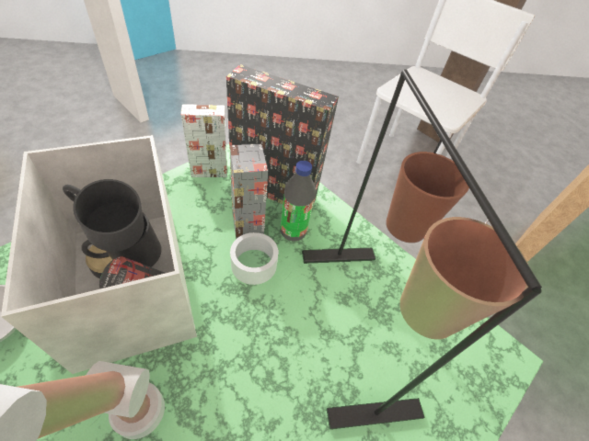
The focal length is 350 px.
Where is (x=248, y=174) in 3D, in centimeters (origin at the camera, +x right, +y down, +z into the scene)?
(-8.2, -8.4, 63.8)

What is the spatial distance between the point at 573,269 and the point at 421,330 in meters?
1.886

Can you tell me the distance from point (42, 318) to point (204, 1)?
2647 mm

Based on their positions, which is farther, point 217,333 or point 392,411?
point 217,333

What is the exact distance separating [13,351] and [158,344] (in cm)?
23.6

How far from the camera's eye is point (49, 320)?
446 millimetres

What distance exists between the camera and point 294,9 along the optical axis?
100.92 inches

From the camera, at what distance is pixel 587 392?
1359 millimetres

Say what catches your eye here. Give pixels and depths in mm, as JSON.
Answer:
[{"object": "bottle", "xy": [297, 203], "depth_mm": 700}, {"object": "cup", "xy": [467, 270], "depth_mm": 341}, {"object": "box", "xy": [248, 188], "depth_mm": 667}]

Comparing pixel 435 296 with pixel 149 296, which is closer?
pixel 435 296

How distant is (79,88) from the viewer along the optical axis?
226.5 cm

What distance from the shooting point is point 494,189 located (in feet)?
6.763

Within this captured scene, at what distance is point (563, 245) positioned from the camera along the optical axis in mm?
1835

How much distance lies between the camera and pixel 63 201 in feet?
2.212

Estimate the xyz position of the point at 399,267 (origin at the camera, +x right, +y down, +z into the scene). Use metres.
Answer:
(0.232, 0.104, 0.780)

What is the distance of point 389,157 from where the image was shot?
2.149 m

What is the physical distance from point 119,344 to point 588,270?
209.5cm

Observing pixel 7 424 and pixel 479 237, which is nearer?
pixel 7 424
